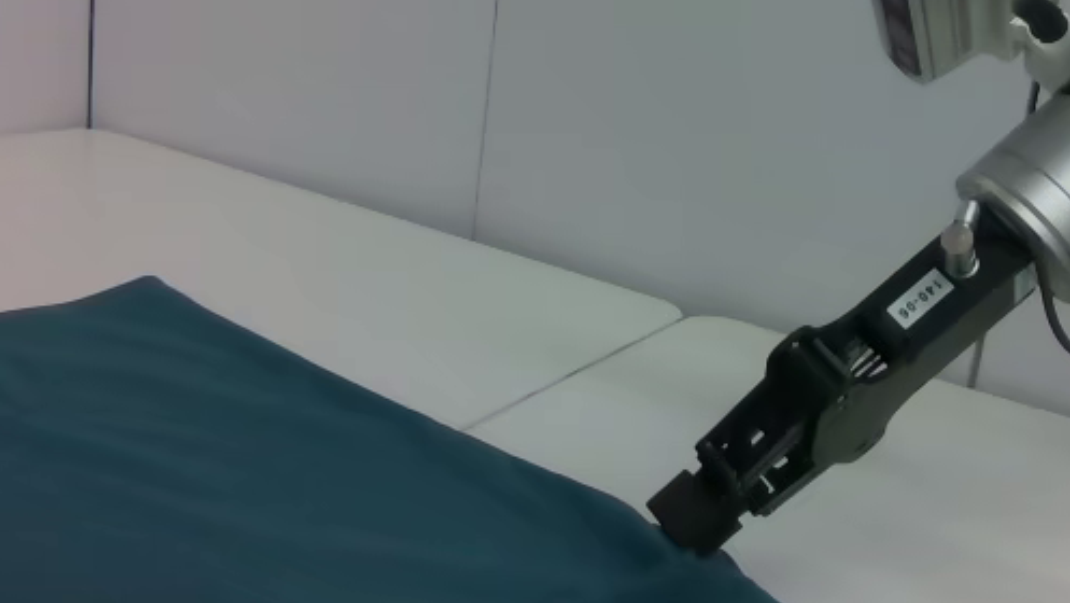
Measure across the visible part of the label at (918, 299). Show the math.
Actual size ≈ 2.2 cm
Edge pixels: (896, 319), (943, 278)
Size in pixels = √((943 − 896)² + (319 − 278)²) = 62 px
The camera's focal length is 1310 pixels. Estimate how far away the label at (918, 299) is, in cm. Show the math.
Depth = focal length × actual size ÷ size in pixels = 1310 × 2.2 ÷ 62 = 46.5 cm
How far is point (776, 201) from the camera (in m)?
0.865
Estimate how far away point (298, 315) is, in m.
0.763
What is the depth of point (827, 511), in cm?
61.5
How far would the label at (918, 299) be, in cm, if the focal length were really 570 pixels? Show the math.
Depth = focal length × actual size ÷ size in pixels = 570 × 2.2 ÷ 62 = 20.2 cm
